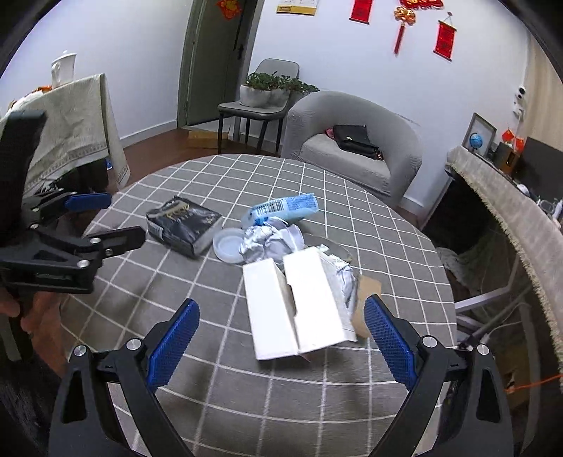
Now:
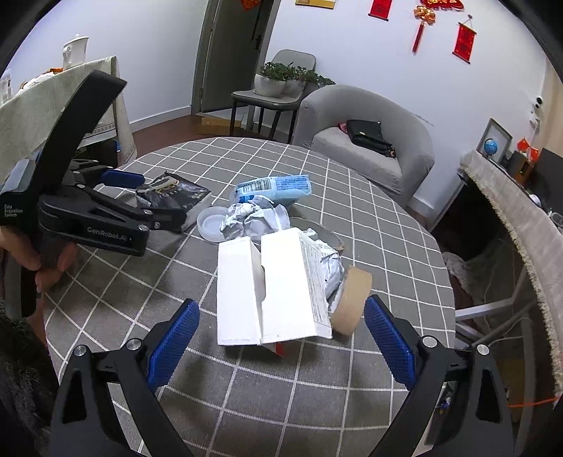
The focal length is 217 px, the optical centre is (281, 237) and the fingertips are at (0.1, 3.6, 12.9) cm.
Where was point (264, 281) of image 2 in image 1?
[293, 298]
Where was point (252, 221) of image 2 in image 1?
[272, 243]
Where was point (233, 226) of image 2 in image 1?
[254, 249]
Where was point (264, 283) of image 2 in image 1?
[293, 300]
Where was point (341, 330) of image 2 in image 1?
[359, 333]
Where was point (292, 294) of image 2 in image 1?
[321, 308]
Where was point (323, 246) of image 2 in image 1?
[336, 260]
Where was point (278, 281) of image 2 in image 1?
[307, 298]
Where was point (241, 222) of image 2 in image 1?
[262, 245]
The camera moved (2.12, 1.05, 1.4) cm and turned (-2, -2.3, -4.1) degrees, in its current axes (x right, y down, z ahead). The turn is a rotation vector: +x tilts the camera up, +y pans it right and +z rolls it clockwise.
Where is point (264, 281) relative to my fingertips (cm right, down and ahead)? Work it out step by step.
In image 1: (293, 298)
Lens distortion: small
Without the rotation = (293, 298) rotated by (2, 2.3, 4.1) degrees = (298, 291)
Shift in x = 298 − 264 = 34 px
Pixels from centre = 298 − 281 = 17 px
Depth = (focal length × move right − pixels from centre × move ahead) ÷ shift = (217 × 2.12 − 17 × 1.4) ÷ 34 = (460.04 − 23.8) ÷ 34 = 436.24 ÷ 34 = 12.8 cm
Right of the camera = (x − centre x) × depth ÷ focal length = (264 − 281) × 12.8 ÷ 217 = -1.0 cm
Down from the camera = (y − centre y) × depth ÷ focal length = (281 − 237) × 12.8 ÷ 217 = 2.6 cm
Offset = (right, down, depth) − fingertips = (-1.0, 2.6, 12.8) − (0.1, 3.6, 12.9) = (-1.1, -1.0, -0.1) cm
Is that point where the fingertips would close? yes
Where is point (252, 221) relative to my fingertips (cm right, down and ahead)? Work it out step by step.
In image 1: (272, 243)
Lens distortion: small
Without the rotation = (272, 243) rotated by (2, 2.3, 4.1) degrees = (281, 235)
Shift in x = 281 − 252 = 29 px
Pixels from centre = 281 − 281 = 0 px
Depth = (focal length × move right − pixels from centre × move ahead) ÷ shift = (217 × 2.12 − 0 × 1.4) ÷ 29 = (460.04 − 0) ÷ 29 = 460.04 ÷ 29 = 15.9 cm
Right of the camera = (x − centre x) × depth ÷ focal length = (252 − 281) × 15.9 ÷ 217 = -2.1 cm
Down from the camera = (y − centre y) × depth ÷ focal length = (221 − 237) × 15.9 ÷ 217 = -1.2 cm
Offset = (right, down, depth) − fingertips = (-2.1, -1.2, 15.9) − (0.1, 3.6, 12.9) = (-2.2, -4.8, 3.0) cm
Is that point where the fingertips would close? no
